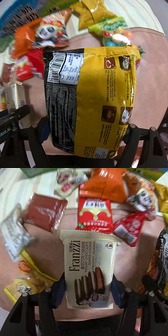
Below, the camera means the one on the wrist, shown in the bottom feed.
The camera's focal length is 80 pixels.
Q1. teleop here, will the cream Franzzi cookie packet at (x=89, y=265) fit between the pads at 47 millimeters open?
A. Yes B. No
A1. B

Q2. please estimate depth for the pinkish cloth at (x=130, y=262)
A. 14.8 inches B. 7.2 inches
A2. B

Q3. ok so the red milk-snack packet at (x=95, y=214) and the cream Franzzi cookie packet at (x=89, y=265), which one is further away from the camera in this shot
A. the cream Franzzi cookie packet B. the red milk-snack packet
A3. B

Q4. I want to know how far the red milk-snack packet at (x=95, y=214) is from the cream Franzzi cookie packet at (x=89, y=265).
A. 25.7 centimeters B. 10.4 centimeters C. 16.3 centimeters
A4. B

